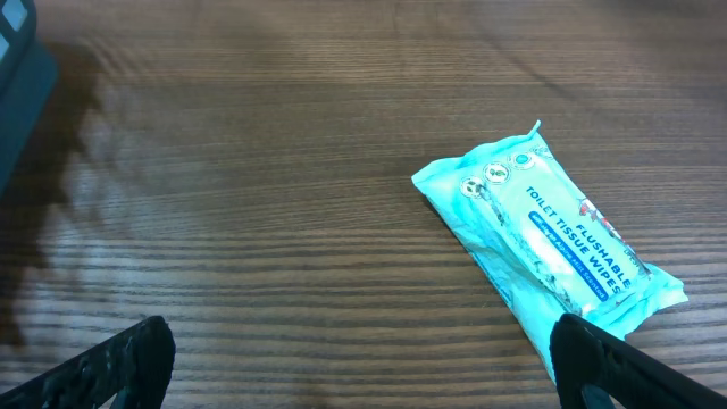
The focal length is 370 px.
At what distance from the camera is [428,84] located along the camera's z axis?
278mm

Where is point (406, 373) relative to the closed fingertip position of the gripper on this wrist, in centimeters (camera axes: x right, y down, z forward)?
(2.1, 4.9, 8.5)

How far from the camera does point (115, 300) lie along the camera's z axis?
7.37 inches

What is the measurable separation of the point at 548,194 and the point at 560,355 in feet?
0.389

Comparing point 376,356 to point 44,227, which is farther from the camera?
point 44,227

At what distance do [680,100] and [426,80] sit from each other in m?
0.204

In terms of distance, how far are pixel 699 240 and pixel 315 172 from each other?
24.4 centimetres

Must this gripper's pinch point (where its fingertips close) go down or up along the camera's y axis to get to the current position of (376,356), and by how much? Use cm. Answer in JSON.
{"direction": "down", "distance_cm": 4.1}

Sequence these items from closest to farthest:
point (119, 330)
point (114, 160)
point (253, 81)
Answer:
point (119, 330) → point (114, 160) → point (253, 81)

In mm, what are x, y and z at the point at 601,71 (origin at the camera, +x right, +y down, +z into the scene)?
(195, -111, 300)

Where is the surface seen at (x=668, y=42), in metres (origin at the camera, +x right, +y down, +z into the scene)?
(0.271, -0.145, 0.325)

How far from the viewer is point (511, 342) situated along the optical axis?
19.1cm

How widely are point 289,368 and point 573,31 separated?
1.160 feet

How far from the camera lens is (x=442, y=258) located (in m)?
0.211

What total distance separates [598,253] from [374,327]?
0.113 metres

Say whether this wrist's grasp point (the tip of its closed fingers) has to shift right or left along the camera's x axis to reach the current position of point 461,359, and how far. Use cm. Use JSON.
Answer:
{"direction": "right", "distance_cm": 5.0}

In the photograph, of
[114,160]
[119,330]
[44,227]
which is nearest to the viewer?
[119,330]

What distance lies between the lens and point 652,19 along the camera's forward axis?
1.117 ft

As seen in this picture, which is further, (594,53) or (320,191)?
(594,53)

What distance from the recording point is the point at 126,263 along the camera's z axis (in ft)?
0.647

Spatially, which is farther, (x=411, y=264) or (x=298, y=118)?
(x=298, y=118)

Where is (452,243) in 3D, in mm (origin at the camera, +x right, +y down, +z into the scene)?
(51, 22, 215)

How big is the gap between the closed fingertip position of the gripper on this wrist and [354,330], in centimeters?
9.8

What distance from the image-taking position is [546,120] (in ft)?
0.880

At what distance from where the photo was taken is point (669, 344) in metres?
0.195

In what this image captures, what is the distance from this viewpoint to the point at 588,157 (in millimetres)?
254

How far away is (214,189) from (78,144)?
0.095 m
